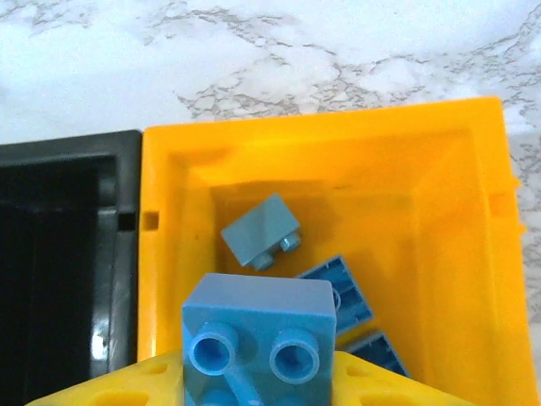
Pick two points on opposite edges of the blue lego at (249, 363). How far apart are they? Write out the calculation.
Physical size ≈ 2.9 cm
Edge pixels: (183, 363), (333, 363)
Apparent size = 333 - 183 = 150 px
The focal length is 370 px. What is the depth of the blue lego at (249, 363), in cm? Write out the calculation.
Depth = focal length * physical size / apparent size = 370 * 2.9 / 150 = 7.2 cm
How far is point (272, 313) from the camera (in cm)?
6.9
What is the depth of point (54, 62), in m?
0.246
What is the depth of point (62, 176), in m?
0.158
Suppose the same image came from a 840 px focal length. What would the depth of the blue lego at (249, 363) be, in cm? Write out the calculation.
Depth = focal length * physical size / apparent size = 840 * 2.9 / 150 = 16.2 cm
